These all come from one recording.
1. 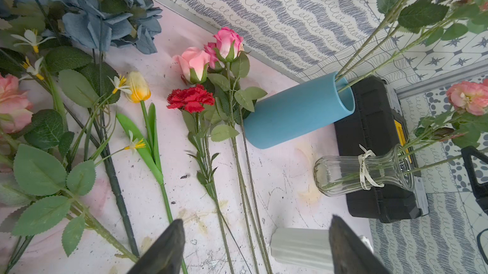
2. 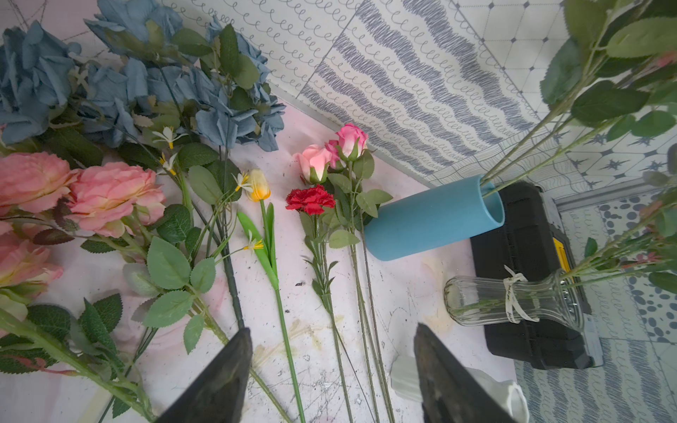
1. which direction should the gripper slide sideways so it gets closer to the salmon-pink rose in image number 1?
left
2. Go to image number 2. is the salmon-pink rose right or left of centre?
left
